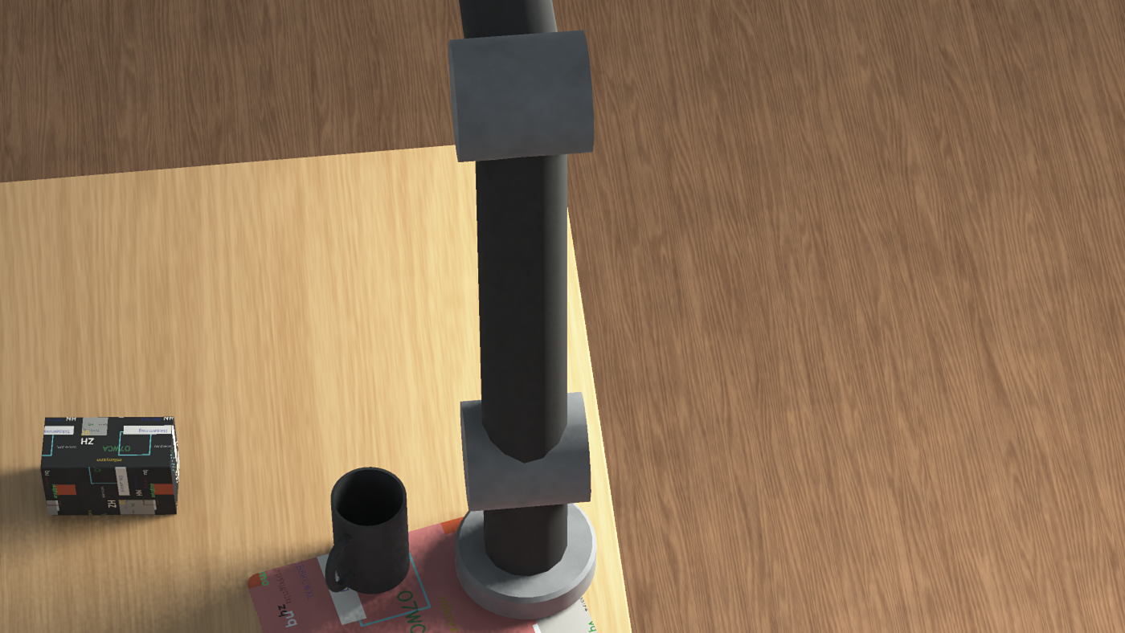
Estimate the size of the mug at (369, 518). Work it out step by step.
Actual span ≈ 12.4 cm
Edge pixels: (366, 593), (372, 467)
Apparent span = √((372 - 366)² + (593 - 467)²) = 126 px
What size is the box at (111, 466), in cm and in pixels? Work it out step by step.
Actual span ≈ 13.2 cm
Edge pixels: (41, 466), (179, 466)
Apparent span = 179 - 41 = 138 px
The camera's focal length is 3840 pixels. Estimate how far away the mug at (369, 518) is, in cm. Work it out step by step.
Depth = focal length × actual span / apparent span = 3840 × 12.4 / 126 = 377.9 cm
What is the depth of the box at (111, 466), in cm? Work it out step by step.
Depth = focal length × actual span / apparent span = 3840 × 13.2 / 138 = 367.3 cm
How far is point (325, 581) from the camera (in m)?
3.620
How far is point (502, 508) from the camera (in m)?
3.549
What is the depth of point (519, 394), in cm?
344.0
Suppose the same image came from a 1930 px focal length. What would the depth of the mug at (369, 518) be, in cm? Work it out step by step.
Depth = focal length × actual span / apparent span = 1930 × 12.4 / 126 = 189.9 cm
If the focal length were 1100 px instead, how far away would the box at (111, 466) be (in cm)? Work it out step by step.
Depth = focal length × actual span / apparent span = 1100 × 13.2 / 138 = 105.2 cm
